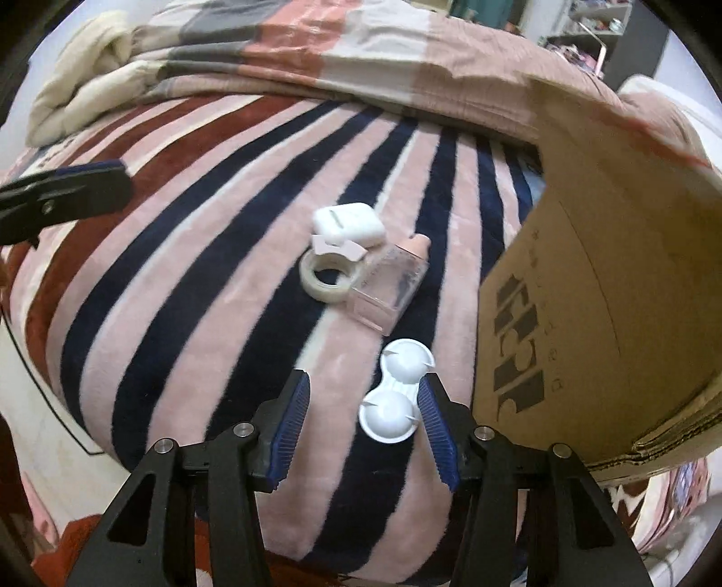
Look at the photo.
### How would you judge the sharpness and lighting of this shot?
The lighting is fairly even indoor light, and the picture is a little soft, with wide-angle distortion.

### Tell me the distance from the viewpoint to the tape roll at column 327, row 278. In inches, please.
7.4 inches

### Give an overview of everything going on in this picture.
A two-fingered black gripper with blue pads hovers over a striped blanket in pink, navy, white and rust. A few small objects lie on the blanket, and an open cardboard box stands on the right. Bunched-up bedding and some household clutter fill the background.

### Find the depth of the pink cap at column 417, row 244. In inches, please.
7.8 inches

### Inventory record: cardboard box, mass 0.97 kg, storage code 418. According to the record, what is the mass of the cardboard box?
0.97 kg

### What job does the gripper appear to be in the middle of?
It seems to be reaching for one of the small items on the striped blanket, perhaps to put it in the cardboard box.

